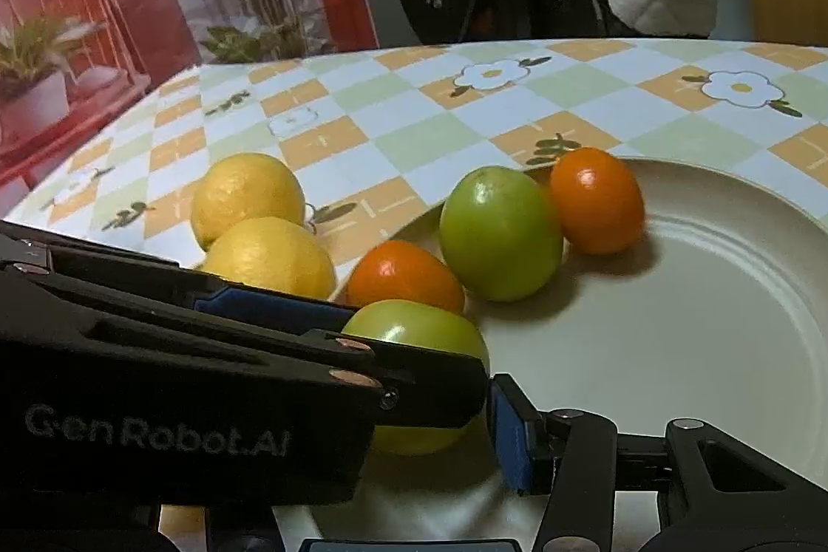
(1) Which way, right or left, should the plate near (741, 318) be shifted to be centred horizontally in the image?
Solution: Left
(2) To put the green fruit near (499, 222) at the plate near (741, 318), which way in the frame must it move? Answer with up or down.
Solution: Down
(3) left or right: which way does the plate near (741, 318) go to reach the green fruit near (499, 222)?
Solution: Left
